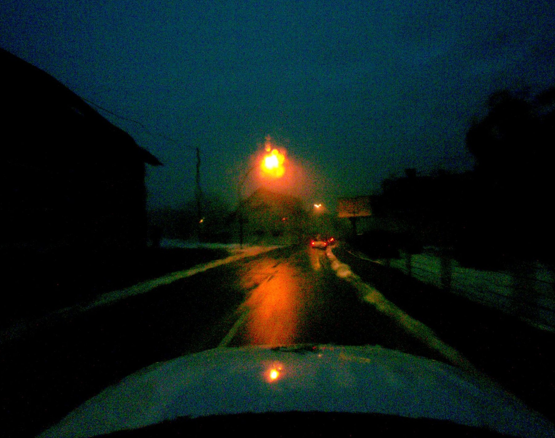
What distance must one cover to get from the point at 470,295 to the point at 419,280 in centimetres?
247

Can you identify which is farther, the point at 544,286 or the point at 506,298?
the point at 544,286

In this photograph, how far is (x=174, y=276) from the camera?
1048 cm

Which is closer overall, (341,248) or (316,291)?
(316,291)

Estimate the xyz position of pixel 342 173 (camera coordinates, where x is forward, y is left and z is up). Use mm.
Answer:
(24987, -5495, 3760)

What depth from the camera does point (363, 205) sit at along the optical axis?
24596 mm

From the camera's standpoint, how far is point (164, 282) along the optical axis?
30.9 feet

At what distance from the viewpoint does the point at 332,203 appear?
25324 mm

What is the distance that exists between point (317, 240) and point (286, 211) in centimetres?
1596

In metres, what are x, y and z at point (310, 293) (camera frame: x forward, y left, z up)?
(7.42, -0.84, -1.86)

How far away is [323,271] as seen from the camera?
11.8 meters

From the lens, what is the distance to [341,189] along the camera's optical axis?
25161mm

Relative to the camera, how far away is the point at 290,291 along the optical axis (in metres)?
7.65

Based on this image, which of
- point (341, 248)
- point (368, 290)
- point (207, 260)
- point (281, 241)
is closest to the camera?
point (368, 290)

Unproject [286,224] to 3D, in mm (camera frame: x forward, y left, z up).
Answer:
(51068, -1613, -966)

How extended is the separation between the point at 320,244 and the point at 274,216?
56.2 ft

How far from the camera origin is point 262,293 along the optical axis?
25.2 feet

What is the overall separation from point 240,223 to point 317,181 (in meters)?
30.1

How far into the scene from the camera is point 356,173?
24.6 m

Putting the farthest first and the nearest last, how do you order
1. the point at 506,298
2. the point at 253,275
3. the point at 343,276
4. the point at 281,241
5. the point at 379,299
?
the point at 281,241 > the point at 253,275 > the point at 343,276 > the point at 379,299 > the point at 506,298

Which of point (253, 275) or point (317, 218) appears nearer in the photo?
point (253, 275)

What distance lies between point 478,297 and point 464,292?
453 mm

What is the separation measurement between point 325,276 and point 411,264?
10.00 feet
